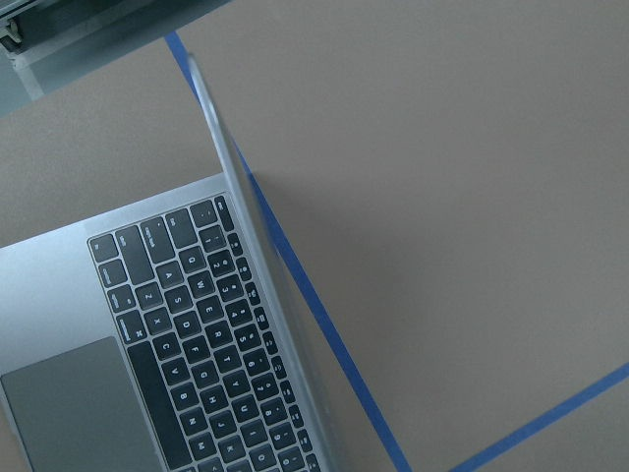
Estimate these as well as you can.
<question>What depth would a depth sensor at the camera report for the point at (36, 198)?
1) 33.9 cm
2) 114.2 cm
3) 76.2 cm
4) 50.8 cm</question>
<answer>1) 33.9 cm</answer>
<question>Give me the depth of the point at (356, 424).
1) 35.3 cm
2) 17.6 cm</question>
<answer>1) 35.3 cm</answer>
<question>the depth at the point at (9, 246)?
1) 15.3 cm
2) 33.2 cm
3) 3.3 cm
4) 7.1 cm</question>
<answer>2) 33.2 cm</answer>
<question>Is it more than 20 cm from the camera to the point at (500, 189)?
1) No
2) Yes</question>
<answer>2) Yes</answer>
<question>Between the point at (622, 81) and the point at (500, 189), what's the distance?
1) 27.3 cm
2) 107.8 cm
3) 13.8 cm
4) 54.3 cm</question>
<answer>3) 13.8 cm</answer>
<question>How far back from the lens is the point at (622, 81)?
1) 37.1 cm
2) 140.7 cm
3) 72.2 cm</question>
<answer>1) 37.1 cm</answer>
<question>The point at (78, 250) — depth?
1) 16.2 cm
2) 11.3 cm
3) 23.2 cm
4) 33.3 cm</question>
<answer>4) 33.3 cm</answer>
